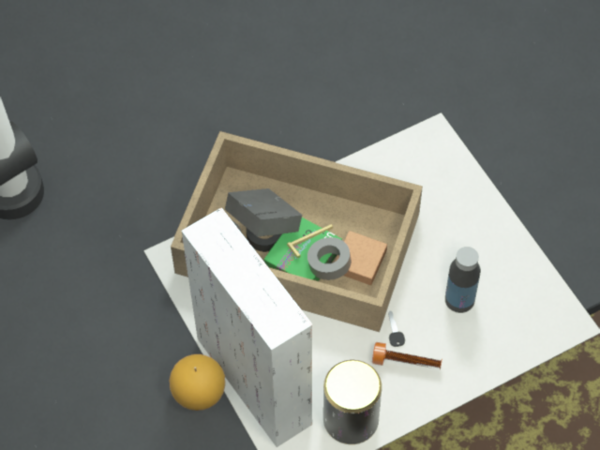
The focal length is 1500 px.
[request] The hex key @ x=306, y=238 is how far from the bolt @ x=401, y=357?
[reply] 0.22 metres
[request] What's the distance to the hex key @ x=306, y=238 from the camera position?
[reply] 2.09 metres
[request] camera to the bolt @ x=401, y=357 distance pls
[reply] 2.01 metres
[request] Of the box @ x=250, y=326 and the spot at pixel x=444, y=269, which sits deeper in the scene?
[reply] the spot at pixel x=444, y=269
